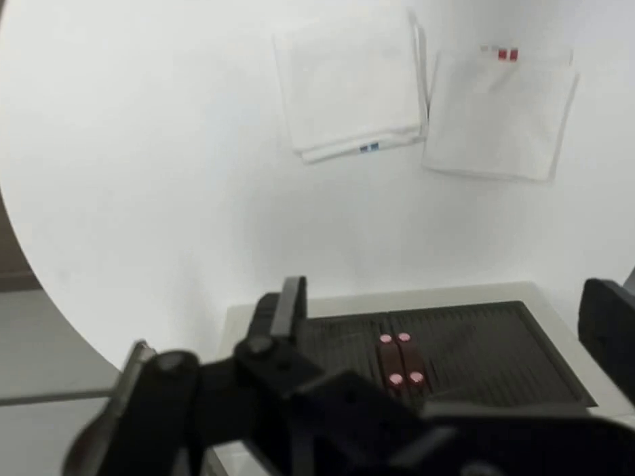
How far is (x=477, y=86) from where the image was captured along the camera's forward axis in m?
0.60

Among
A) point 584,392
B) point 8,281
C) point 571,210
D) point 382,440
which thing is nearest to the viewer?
point 382,440

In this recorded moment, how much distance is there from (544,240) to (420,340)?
241 millimetres

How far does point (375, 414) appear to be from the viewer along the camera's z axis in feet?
0.28

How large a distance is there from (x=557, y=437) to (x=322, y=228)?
61.6cm

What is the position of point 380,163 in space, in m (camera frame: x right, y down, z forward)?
(0.084, -0.100, 0.657)

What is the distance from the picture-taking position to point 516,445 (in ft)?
0.28

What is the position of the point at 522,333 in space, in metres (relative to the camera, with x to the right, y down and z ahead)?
(0.279, 0.130, 0.661)

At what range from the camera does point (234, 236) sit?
27.78 inches

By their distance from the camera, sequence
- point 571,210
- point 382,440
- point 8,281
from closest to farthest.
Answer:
point 382,440 → point 571,210 → point 8,281

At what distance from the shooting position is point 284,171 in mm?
661

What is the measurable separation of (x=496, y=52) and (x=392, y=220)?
0.25 m

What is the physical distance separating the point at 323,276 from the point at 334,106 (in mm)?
254

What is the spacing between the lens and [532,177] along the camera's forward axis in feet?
2.13

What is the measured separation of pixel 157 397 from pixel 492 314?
0.67m

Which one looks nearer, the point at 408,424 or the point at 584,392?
the point at 408,424

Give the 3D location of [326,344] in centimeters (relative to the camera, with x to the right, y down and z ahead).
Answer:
(1.3, 14.4, 67.3)

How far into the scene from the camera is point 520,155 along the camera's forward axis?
0.64 meters

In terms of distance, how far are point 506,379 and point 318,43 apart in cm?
45.9

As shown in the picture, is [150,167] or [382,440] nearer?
[382,440]

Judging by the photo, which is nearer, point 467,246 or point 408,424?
point 408,424

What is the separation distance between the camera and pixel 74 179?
66.9 centimetres

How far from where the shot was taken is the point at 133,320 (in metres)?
0.77
